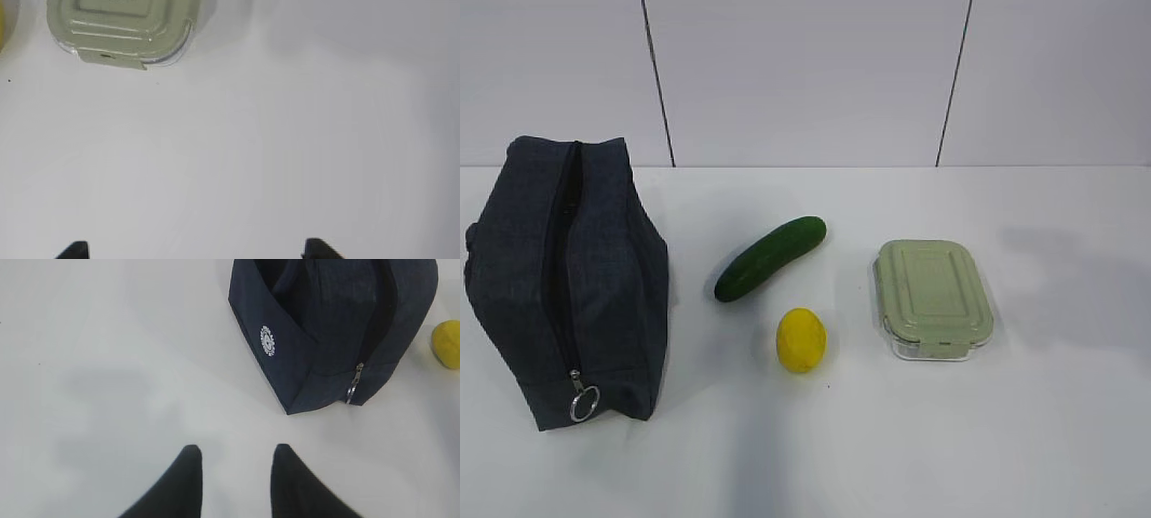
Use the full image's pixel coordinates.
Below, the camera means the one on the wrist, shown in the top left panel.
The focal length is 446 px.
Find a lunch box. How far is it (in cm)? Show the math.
Location: (124, 16)
Opposite edges: (47, 22), (197, 22)
Size in pixels = 197 - 47 = 150 px
Actual size ≈ 10.2 cm
Depth = focal length * actual size / size in pixels = 446 * 10.2 / 150 = 30.3 cm
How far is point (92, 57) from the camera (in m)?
0.313
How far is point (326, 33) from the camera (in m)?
0.330
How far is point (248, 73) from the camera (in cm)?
33.7
